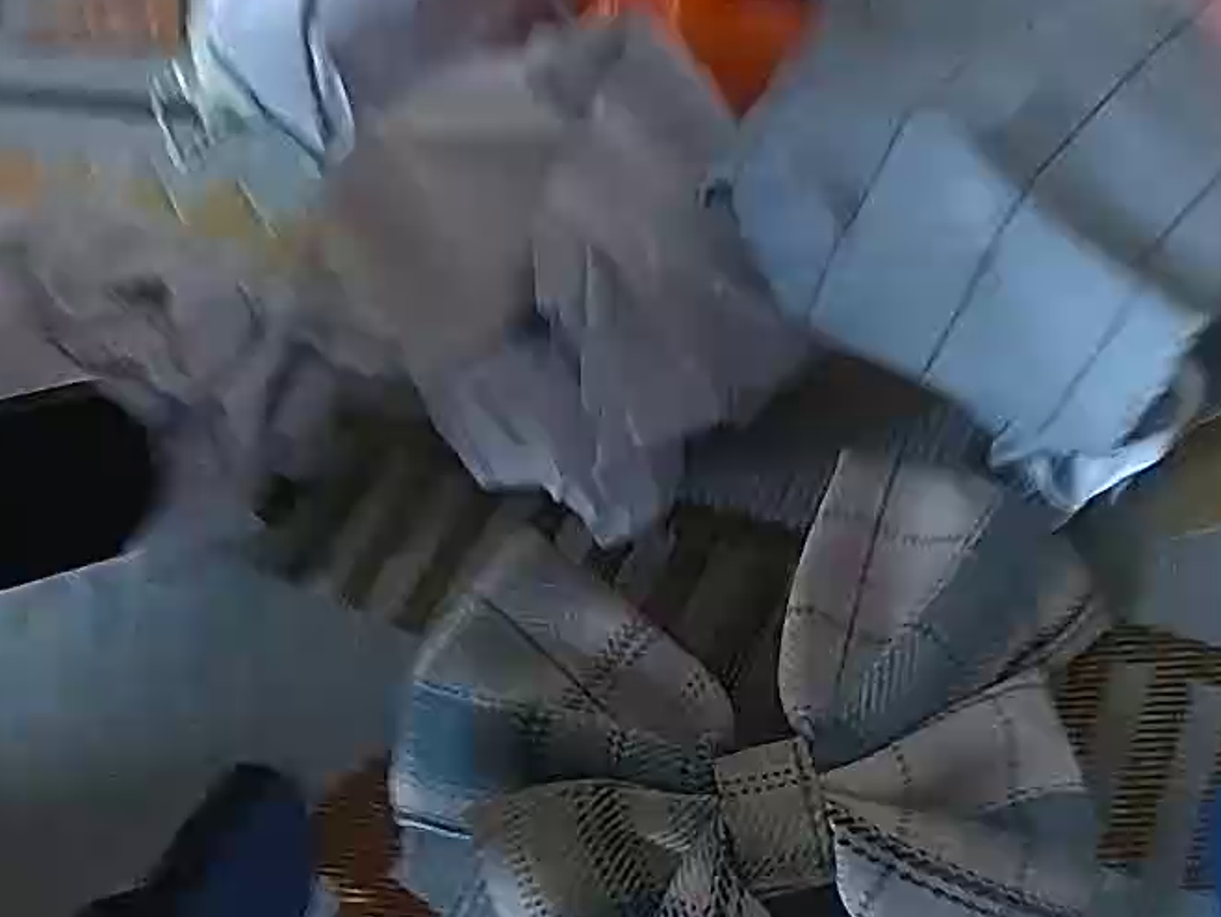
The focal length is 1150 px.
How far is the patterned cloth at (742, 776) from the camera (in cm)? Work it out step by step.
Real size: about 6.5 cm
Edges: (472, 832), (1056, 711)
Size in pixels = sqrt((1056 - 472)^2 + (832 - 711)^2) = 596 px
Depth = focal length * real size / size in pixels = 1150 * 6.5 / 596 = 12.5 cm
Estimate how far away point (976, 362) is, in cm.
10.8
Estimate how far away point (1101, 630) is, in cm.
13.5
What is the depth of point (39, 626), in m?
0.156
